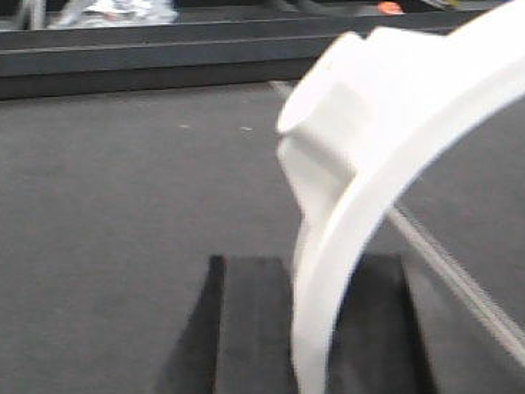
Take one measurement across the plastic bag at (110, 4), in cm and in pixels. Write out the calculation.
Physical size ≈ 28.2 cm
Opposite edges: (65, 7), (172, 2)
Size in pixels = √((172 − 65)² + (7 − 2)²) = 107 px
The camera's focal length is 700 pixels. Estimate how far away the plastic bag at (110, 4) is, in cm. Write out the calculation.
Distance from the camera = focal length × physical size / size in pixels = 700 × 28.2 / 107 = 184.5 cm
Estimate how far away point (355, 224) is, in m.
0.099
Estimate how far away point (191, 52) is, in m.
1.177
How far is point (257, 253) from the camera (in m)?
0.730
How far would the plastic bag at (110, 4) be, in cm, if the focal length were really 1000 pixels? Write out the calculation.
Distance from the camera = focal length × physical size / size in pixels = 1000 × 28.2 / 107 = 263.6 cm
